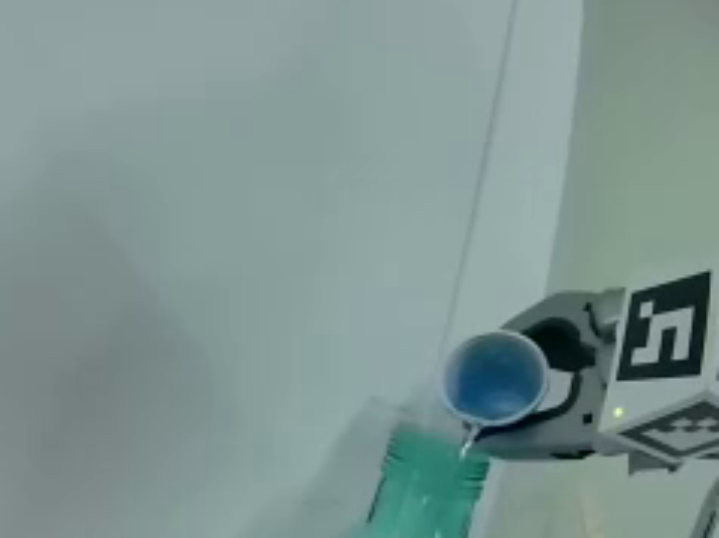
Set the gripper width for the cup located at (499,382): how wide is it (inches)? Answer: Approximately 2.9 in.
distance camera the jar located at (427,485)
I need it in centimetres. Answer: About 25.2 cm from the camera.
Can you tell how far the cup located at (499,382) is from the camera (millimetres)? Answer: Its depth is about 316 mm.
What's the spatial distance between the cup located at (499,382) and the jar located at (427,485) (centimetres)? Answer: Close to 10.3 cm.
